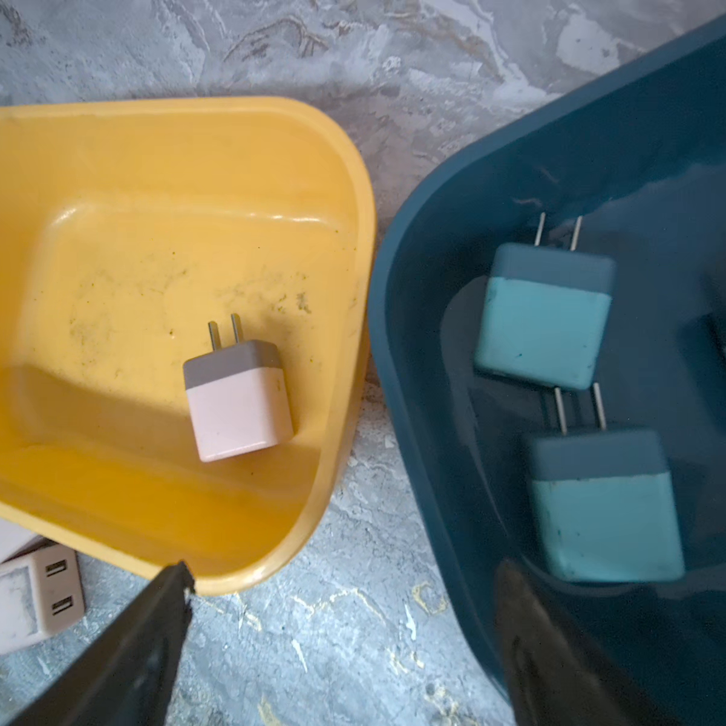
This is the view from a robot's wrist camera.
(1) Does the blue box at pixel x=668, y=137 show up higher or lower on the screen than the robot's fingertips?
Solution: Higher.
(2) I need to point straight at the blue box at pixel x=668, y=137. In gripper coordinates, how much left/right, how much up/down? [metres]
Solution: 0.112 meters to the right, then 0.089 meters up.
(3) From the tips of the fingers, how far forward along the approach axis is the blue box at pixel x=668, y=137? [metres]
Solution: About 0.102 meters.
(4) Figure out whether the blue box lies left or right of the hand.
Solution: Right.
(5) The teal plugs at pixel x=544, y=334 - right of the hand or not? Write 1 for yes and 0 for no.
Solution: 1
